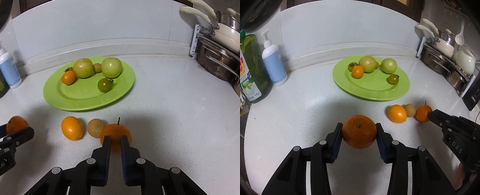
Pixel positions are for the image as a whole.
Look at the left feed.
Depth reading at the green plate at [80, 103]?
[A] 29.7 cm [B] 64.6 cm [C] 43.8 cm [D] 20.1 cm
D

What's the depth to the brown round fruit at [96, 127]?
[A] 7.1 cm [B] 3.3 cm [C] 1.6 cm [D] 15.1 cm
D

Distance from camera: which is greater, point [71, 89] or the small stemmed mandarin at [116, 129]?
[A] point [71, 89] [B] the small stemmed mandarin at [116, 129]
A

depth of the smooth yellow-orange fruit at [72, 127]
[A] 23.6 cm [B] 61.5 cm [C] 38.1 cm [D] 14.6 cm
D

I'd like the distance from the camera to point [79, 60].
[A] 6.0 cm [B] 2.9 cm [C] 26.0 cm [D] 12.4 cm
C

